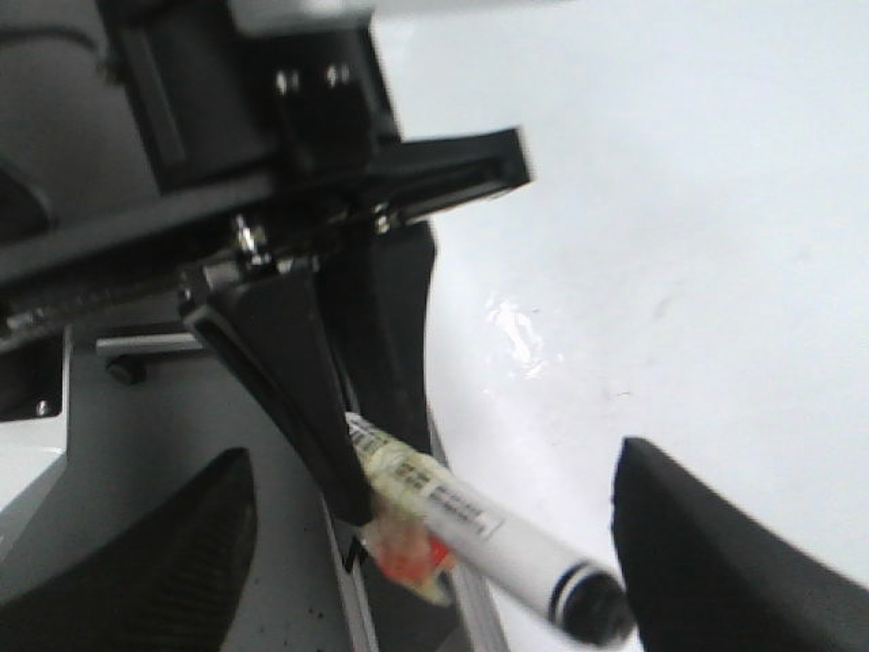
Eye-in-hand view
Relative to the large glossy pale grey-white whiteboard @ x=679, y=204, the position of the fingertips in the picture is lower.
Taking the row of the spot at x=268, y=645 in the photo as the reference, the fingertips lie above it.
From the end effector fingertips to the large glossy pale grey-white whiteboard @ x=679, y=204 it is 32 centimetres.
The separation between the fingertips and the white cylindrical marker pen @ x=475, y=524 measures 1 centimetre.
